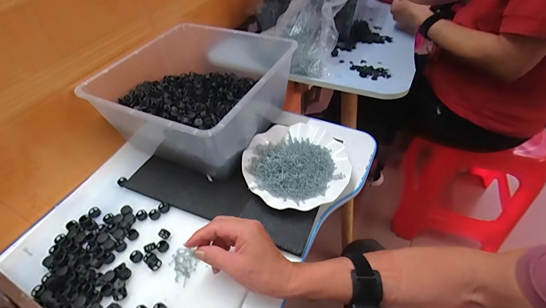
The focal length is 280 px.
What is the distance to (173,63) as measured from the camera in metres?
0.677

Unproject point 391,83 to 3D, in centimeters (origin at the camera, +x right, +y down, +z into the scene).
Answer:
(24.4, -14.6, 58.5)

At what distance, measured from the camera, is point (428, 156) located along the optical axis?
4.131 ft

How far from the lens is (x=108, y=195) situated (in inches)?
19.95

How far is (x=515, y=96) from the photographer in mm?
599

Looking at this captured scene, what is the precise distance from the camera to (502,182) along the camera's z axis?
0.808 meters

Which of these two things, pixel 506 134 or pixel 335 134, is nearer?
pixel 335 134

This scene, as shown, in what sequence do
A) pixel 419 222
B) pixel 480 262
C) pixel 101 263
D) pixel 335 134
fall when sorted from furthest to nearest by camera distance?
pixel 419 222 → pixel 335 134 → pixel 101 263 → pixel 480 262

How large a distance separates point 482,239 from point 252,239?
38.28 inches

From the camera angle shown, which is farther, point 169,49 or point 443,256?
point 169,49

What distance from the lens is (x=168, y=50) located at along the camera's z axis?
657 mm

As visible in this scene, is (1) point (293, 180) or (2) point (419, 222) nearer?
(1) point (293, 180)

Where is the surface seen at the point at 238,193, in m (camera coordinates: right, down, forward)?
(-0.058, 0.067, 0.480)

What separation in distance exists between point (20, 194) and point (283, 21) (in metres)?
0.627

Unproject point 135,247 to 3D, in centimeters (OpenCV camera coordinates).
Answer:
(-21.2, 14.4, 43.7)

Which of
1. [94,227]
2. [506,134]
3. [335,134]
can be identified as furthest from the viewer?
[506,134]

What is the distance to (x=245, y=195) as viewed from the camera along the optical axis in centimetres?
47.5

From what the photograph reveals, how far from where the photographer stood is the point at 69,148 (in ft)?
1.725

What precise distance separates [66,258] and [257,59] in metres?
0.548

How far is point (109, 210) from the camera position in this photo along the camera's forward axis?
0.485m

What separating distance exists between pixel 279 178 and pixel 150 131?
22.1 centimetres

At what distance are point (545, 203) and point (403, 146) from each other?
0.868 m

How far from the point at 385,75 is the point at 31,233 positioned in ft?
2.357
